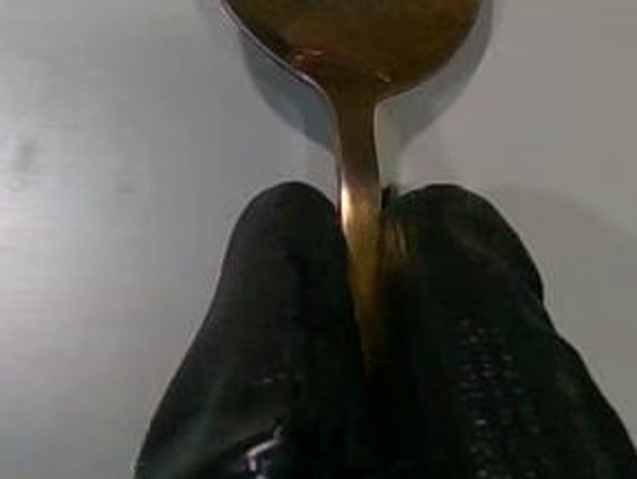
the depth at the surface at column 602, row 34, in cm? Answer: 12.2 cm
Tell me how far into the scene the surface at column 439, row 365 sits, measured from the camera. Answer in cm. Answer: 6.8 cm
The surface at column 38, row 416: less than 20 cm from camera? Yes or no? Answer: Yes
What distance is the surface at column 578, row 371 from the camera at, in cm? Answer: 7.7 cm
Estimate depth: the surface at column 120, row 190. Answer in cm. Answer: 11.2 cm
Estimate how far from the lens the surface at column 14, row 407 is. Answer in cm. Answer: 10.5 cm
